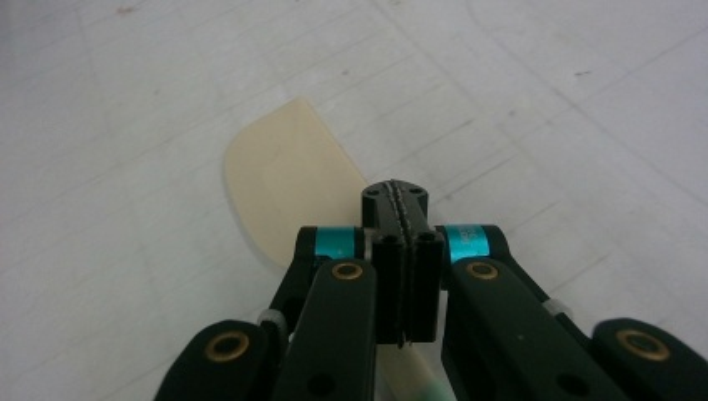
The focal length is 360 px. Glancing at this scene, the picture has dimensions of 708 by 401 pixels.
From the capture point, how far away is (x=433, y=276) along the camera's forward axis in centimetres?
7.3

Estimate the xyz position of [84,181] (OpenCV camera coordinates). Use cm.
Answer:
(-10.4, -0.7, 13.9)

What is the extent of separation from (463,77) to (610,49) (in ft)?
0.178

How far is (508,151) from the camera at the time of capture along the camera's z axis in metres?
0.120

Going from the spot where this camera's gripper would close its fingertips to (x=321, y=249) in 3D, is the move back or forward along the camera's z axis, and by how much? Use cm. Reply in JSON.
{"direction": "back", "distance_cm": 3.5}

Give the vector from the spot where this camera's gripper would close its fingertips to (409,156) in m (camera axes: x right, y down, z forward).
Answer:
(0.010, -0.021, 0.011)

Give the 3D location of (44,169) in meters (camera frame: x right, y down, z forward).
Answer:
(-0.124, -0.012, 0.145)

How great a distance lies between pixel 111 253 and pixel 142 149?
0.043m

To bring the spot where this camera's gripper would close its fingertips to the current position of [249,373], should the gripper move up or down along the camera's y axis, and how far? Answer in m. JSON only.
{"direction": "down", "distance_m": 0.017}

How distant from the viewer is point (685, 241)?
0.099 metres

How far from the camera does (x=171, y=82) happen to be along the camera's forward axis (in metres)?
0.157

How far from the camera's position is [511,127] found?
0.124 meters

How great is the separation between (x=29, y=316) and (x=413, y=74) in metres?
0.156

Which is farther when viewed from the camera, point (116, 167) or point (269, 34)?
point (269, 34)

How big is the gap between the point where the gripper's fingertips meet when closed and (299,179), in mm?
33

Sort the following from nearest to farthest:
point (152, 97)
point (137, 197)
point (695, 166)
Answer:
1. point (695, 166)
2. point (137, 197)
3. point (152, 97)

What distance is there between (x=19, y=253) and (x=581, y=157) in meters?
0.195

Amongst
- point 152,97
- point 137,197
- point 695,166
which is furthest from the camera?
point 152,97

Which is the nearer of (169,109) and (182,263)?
(182,263)

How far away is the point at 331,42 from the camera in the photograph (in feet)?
0.508

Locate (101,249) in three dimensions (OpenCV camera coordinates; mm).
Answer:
(-87, 17, 124)

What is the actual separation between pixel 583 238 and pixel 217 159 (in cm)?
12.3

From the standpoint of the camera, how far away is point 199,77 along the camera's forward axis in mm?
156

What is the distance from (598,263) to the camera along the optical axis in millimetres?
100

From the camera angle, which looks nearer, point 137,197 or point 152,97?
point 137,197

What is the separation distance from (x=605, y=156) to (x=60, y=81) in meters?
0.227

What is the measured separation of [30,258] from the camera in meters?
0.126
